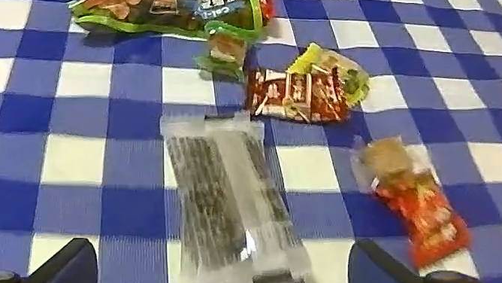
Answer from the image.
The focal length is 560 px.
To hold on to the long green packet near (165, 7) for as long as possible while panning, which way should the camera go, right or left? Left.
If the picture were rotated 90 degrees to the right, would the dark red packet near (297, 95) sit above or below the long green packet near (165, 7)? Below.
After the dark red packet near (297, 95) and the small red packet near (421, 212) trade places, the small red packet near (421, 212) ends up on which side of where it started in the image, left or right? Left.
